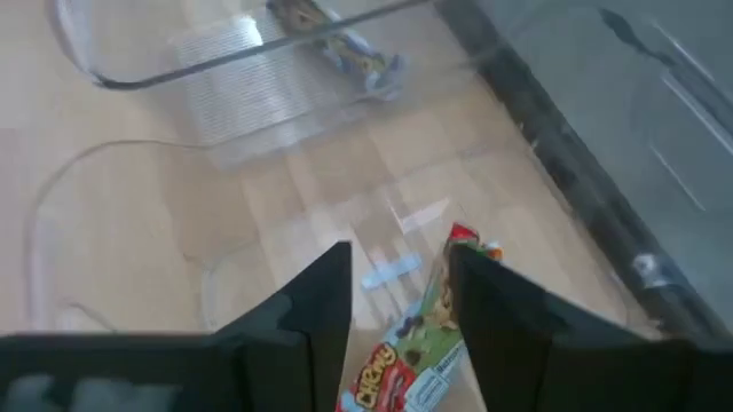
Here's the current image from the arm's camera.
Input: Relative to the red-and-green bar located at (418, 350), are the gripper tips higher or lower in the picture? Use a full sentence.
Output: The gripper tips are higher in the picture.
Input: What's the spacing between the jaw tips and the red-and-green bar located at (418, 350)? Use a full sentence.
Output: The fingertips are 9.4 centimeters from the red-and-green bar located at (418, 350).
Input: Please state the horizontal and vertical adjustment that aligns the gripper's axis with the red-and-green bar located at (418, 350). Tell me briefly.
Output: It's 1.5 centimeters to the right and 7.7 centimeters down.
